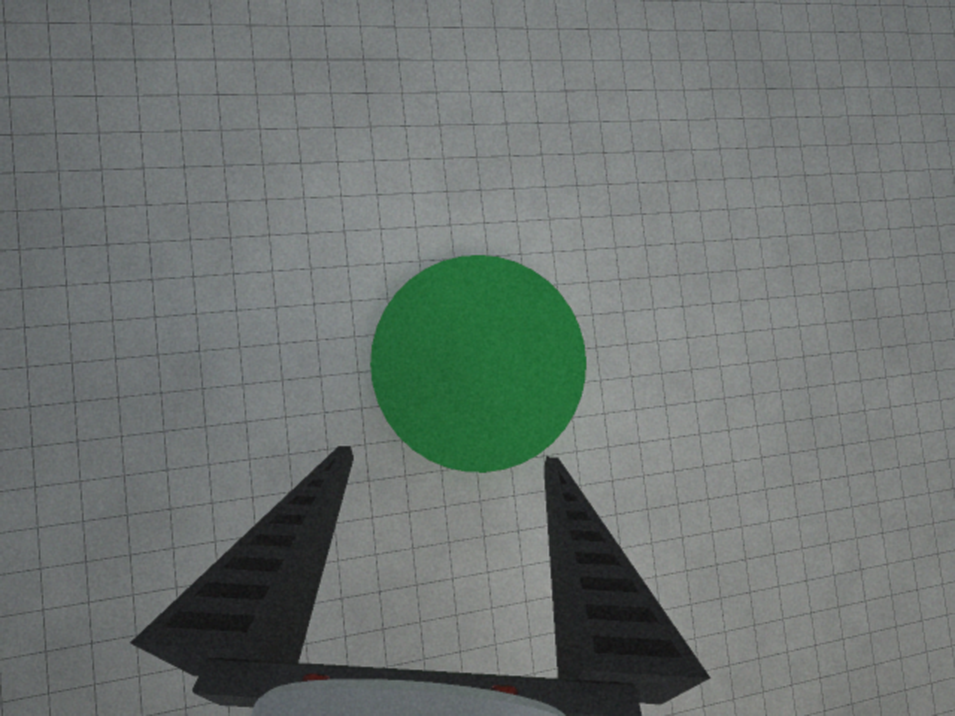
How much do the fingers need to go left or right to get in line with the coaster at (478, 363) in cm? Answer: right: 0.8 centimeters
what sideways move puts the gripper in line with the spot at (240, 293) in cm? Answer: left: 9.8 centimeters
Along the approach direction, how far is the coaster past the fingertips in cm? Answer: 5.5 centimeters
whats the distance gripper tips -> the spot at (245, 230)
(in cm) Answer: 13.6 centimeters
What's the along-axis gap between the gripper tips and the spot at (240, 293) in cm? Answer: 6.4 centimeters
